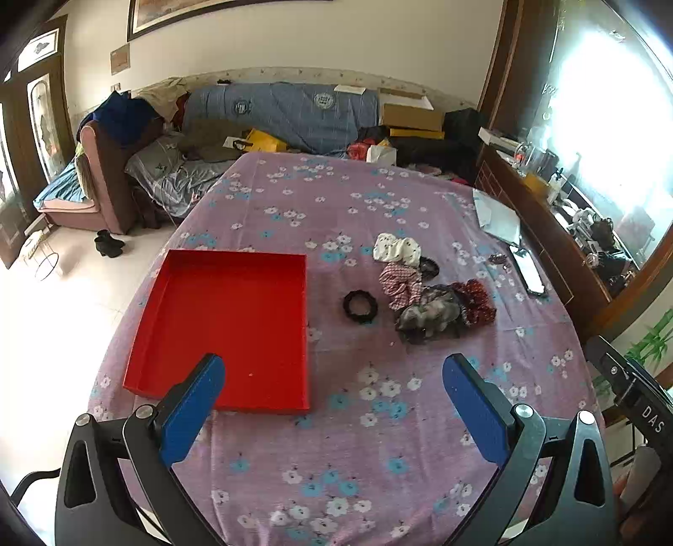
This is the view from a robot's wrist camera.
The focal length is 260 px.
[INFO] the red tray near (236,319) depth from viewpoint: 34 centimeters
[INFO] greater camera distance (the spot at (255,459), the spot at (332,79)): the spot at (332,79)
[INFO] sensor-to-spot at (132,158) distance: 115 centimeters
